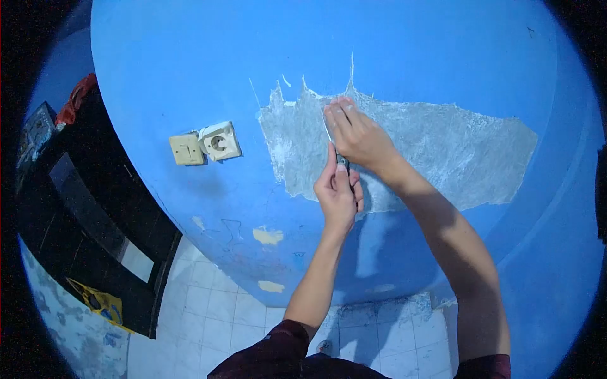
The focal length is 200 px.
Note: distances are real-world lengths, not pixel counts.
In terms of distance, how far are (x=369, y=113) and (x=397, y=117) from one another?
6.1 centimetres

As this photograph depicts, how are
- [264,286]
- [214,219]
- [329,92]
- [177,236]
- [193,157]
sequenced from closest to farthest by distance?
[329,92] < [193,157] < [214,219] < [264,286] < [177,236]

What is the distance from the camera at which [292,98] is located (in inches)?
12.69

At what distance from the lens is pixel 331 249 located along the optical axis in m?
0.319

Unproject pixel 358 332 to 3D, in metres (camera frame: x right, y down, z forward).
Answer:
(0.350, 1.072, 1.193)

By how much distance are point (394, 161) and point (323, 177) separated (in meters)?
0.120

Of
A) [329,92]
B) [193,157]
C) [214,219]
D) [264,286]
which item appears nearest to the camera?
[329,92]

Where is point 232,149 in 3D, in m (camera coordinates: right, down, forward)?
(-0.169, -0.094, 0.376)

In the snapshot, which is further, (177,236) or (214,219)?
(177,236)

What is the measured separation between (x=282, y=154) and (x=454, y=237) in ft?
1.167

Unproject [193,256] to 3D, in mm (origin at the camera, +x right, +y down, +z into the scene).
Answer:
(-1301, 686, 1741)

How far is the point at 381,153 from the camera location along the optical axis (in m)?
0.297

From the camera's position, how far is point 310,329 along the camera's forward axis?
321 mm

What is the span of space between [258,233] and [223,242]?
0.571 ft

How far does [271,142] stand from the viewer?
1.265ft

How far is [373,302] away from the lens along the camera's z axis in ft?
4.372

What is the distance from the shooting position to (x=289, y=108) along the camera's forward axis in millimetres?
335

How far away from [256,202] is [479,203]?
0.797 m

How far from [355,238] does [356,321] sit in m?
1.066

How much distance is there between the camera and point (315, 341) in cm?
115.4

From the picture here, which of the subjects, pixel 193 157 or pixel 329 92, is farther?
pixel 193 157

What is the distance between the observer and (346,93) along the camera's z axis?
31.3cm
